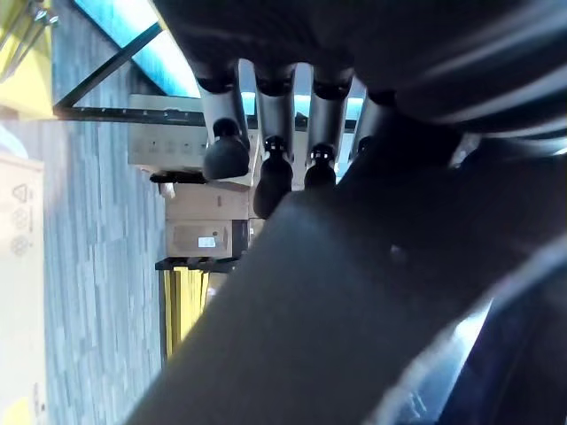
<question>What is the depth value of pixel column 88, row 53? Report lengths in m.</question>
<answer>1.010 m</answer>
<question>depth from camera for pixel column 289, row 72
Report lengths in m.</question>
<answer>0.107 m</answer>
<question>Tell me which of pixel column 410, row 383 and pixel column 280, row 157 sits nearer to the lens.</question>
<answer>pixel column 410, row 383</answer>
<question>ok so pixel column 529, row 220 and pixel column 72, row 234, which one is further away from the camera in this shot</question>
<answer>pixel column 72, row 234</answer>
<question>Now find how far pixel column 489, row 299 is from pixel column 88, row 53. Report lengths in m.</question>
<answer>1.400 m</answer>
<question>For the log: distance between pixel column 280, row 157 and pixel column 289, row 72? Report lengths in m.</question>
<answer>0.040 m</answer>
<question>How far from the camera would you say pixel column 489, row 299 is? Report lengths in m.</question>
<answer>0.064 m</answer>
